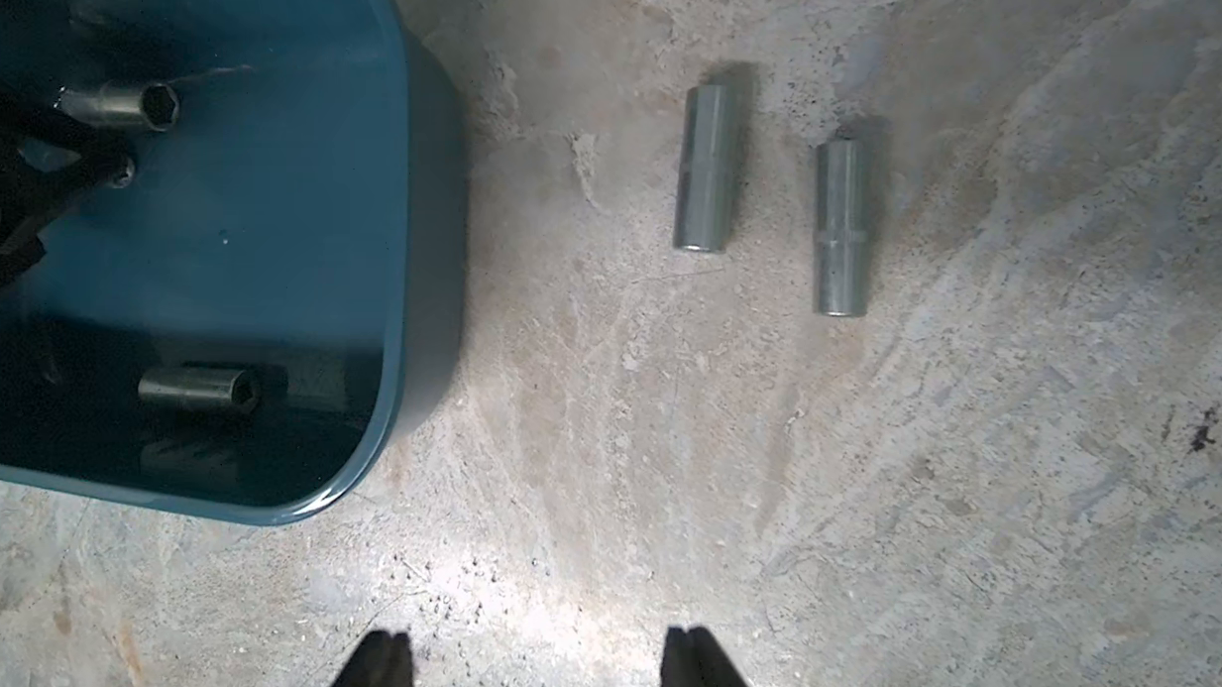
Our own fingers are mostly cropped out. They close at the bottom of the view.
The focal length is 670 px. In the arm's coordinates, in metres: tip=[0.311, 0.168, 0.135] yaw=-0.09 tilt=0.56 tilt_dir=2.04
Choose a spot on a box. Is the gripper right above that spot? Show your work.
Box: pixel (277, 212)
Going straight down, the gripper lands at: (650, 451)
Error right in the image ≈ -0.145 m
Error up in the image ≈ 0.076 m
Image right, in the arm's axes = (cos(yaw), sin(yaw)) = (cos(-0.09), sin(-0.09)) = (0.996, -0.090)
Image up, in the arm's axes = (-sin(yaw), cos(yaw)) = (0.090, 0.996)
Move = error right × image right + error up × image up = -0.145 × (0.996, -0.090) + 0.076 × (0.090, 0.996) = (-0.138, 0.089) m
Goal = tip + move = (0.311, 0.168) + (-0.138, 0.089) = (0.173, 0.257) m
Distance to move = √((-0.138)² + 0.089²) = 0.164 m
Lined up (within 0.02 m)? 0.164 ≥ 0.02, so no
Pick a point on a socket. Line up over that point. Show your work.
Socket: pixel (196, 386)
Going straight down, the gripper lands at: (650, 451)
Error right in the image ≈ -0.171 m
Error up in the image ≈ 0.013 m
Image right, in the arm's axes = (cos(yaw), sin(yaw)) = (cos(-0.09), sin(-0.09)) = (0.996, -0.090)
Image up, in the arm's axes = (-sin(yaw), cos(yaw)) = (0.090, 0.996)
Move = error right × image right + error up × image up = -0.171 × (0.996, -0.090) + 0.013 × (0.090, 0.996) = (-0.169, 0.028) m
Goal = tip + move = (0.311, 0.168) + (-0.169, 0.028) = (0.142, 0.196) m
Distance to move = √((-0.169)² + 0.028²) = 0.171 m
Lined up before moving (within 0.02 m)? 0.171 ≥ 0.02, so no
